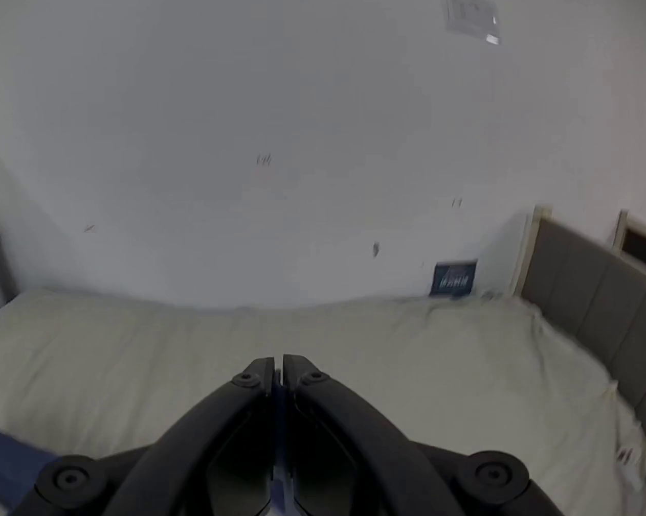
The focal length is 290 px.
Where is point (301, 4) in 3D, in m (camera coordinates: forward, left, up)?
(0.602, 0.035, 0.701)

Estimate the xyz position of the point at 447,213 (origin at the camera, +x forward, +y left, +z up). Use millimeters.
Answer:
(898, -409, 138)

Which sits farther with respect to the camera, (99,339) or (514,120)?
(514,120)

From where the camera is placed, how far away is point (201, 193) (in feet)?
2.592

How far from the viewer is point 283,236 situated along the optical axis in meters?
0.870

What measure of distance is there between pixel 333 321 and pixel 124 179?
30.91 inches

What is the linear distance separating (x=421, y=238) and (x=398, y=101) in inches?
16.91

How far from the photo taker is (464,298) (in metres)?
0.955

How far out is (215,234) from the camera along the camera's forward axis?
84.3 centimetres

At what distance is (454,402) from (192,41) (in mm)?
1125

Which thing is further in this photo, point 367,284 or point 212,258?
point 367,284

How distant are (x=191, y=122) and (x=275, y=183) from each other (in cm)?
30.6

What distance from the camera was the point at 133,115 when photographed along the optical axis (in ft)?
2.184

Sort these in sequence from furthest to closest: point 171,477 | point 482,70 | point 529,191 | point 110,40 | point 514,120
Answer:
point 529,191 > point 514,120 > point 482,70 > point 110,40 > point 171,477

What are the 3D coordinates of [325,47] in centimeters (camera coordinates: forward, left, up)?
(66.4, -2.5, 57.7)

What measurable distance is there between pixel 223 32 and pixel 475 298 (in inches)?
45.69

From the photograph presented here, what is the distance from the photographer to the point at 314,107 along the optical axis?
0.732 meters

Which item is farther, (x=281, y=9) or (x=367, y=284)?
(x=367, y=284)

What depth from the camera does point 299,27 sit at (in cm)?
63.2

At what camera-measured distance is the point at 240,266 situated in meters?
0.894

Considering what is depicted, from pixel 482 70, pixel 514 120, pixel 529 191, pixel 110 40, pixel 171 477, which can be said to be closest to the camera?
pixel 171 477

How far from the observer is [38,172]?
674mm

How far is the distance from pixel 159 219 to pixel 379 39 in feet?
2.821
